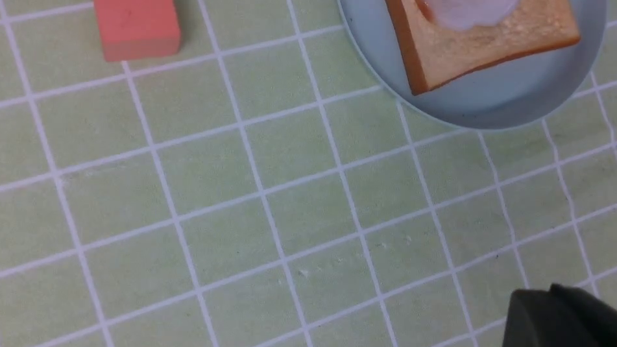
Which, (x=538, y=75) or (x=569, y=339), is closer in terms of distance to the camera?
(x=569, y=339)

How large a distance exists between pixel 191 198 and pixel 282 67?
0.297ft

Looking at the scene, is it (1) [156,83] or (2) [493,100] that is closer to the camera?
(1) [156,83]

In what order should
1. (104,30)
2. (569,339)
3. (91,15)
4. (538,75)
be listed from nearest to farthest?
(569,339), (104,30), (91,15), (538,75)

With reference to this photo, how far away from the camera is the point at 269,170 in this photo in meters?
0.326

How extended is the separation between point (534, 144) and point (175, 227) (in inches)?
9.06

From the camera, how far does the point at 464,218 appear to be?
35.6 cm

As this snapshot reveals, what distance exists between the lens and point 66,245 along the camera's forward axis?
29.4 centimetres

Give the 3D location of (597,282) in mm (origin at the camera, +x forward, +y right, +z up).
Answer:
(379, 188, -71)

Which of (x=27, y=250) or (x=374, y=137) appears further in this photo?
(x=374, y=137)

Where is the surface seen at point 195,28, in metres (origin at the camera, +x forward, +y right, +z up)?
(0.323, -0.061, 0.079)

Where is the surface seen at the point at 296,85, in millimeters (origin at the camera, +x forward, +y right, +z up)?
(335, -7, 50)

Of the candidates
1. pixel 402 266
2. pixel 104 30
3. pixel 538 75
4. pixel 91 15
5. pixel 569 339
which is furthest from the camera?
pixel 538 75

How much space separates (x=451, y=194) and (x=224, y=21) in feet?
0.547

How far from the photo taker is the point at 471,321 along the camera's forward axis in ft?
1.151

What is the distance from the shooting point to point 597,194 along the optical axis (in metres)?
0.385

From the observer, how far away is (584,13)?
15.10 inches

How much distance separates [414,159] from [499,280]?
9.2 centimetres

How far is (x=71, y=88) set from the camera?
30.2 cm

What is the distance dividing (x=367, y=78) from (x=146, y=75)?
0.125 metres

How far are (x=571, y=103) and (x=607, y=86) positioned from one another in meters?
0.033

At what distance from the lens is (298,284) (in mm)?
324

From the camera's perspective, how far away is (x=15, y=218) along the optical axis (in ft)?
0.949
